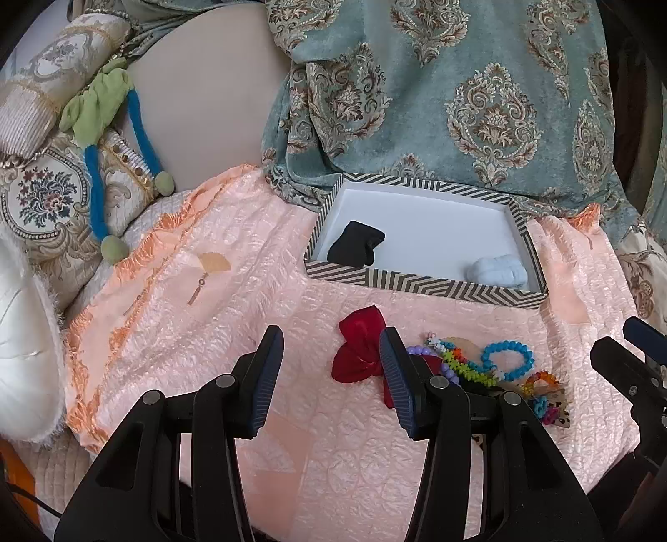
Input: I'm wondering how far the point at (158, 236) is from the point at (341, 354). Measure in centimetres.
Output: 40.5
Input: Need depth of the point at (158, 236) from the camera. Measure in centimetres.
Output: 40.9
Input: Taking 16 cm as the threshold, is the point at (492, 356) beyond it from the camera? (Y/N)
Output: Y
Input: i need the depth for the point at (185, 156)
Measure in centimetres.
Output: 58.0
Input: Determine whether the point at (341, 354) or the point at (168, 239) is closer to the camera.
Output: point at (341, 354)
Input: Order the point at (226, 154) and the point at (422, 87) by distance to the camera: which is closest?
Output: point at (422, 87)
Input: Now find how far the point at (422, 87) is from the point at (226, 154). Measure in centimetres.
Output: 48.5
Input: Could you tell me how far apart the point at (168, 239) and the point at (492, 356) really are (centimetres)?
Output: 53.7
